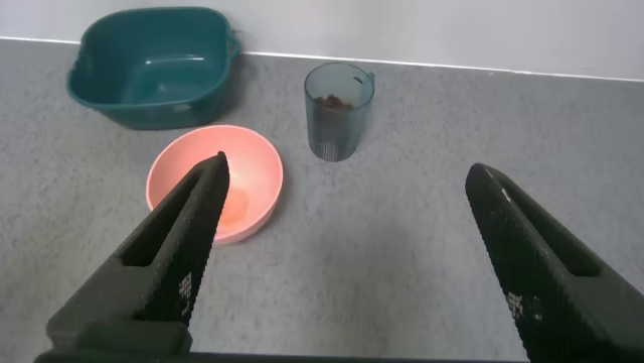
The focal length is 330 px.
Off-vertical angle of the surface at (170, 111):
20 deg
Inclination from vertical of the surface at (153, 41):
16 deg
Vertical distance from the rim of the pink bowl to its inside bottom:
0.064 m
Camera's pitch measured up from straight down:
33 deg
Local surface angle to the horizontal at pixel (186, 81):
7 deg
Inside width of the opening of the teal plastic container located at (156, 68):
0.212 m
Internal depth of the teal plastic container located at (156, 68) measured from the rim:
0.081 m
